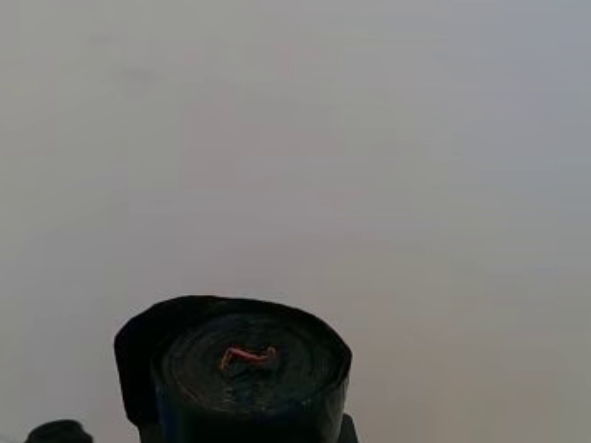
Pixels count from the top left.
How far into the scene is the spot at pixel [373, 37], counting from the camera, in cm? 39.6
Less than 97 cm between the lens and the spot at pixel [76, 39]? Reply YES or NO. YES
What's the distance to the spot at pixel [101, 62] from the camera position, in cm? 47.0
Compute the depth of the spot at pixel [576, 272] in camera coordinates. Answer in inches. 15.0
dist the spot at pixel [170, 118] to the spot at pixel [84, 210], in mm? 108
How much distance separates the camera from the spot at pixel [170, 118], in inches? 18.0
